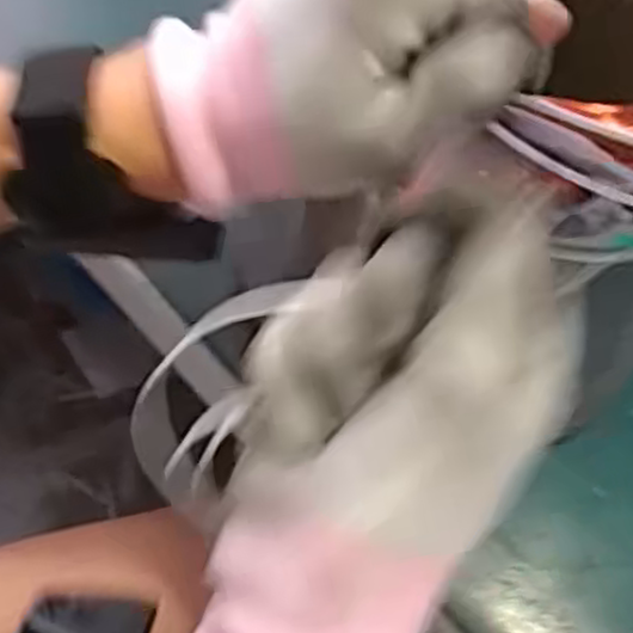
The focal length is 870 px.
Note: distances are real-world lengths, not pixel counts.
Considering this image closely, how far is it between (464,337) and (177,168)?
0.408 ft

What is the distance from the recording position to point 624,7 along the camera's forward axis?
33.0cm

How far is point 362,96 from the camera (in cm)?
24.3

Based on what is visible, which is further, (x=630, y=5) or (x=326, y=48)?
(x=630, y=5)

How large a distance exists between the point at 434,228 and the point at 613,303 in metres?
0.169

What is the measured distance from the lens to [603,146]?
24.4cm

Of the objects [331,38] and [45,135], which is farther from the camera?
[45,135]

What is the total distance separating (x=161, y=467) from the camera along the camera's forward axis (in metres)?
0.252

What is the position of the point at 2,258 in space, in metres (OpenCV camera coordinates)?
(-0.391, -0.069, 1.156)

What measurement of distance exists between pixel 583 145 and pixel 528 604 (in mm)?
203

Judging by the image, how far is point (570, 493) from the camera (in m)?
0.384

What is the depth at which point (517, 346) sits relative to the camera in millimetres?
190

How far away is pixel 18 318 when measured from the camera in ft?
3.782

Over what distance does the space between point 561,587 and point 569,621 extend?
15 mm

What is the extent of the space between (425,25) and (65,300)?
0.991m

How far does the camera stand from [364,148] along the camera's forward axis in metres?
0.251

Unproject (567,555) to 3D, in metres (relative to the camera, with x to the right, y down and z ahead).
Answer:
(0.113, 0.107, 0.372)

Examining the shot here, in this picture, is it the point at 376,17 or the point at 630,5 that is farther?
the point at 630,5

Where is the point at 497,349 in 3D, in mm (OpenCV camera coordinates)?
(39, 7, 185)

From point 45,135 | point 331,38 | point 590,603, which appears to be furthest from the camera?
point 590,603

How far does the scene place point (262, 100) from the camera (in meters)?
0.257

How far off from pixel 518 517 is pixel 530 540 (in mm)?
11

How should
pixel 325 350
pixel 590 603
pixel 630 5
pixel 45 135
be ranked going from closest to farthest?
pixel 325 350 < pixel 45 135 < pixel 630 5 < pixel 590 603
